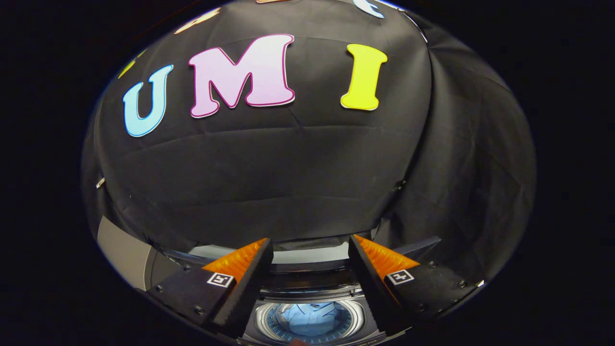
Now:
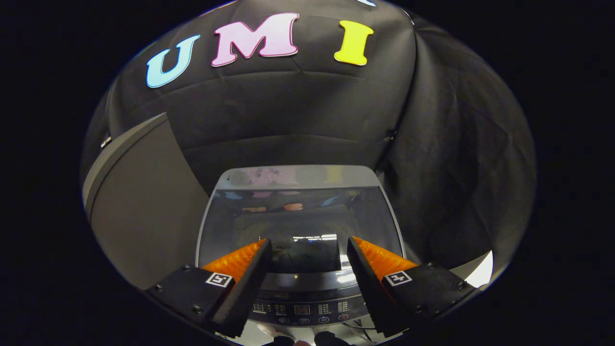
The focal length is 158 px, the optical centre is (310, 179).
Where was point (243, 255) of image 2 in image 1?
on the gripper
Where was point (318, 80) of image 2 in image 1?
[321, 137]
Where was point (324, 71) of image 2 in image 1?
[328, 124]
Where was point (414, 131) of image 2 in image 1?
[424, 183]
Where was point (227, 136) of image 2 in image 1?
[223, 199]
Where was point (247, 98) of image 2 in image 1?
[240, 160]
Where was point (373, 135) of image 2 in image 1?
[381, 189]
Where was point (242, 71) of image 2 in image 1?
[229, 126]
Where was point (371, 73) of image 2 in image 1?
[383, 118]
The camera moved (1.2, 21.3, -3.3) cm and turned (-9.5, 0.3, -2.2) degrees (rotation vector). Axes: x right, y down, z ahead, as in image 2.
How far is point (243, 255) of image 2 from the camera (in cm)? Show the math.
In image 1: it moves with the camera, so can't triangulate
Depth ≈ 11.3 cm
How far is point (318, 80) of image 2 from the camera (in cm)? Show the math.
In image 1: (321, 137)
Lens distortion: too large to triangulate
Depth ≈ 52.4 cm
